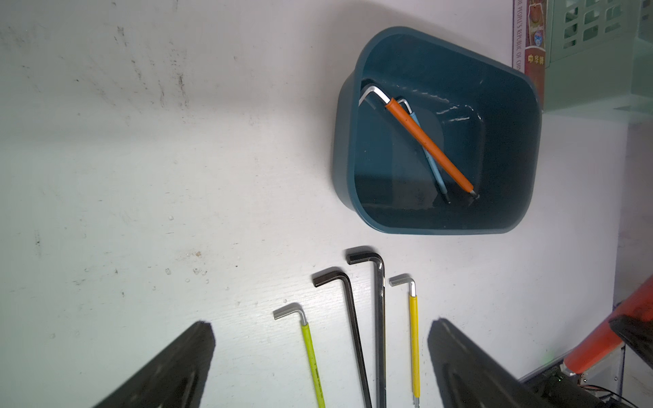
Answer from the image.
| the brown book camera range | 33 cm. |
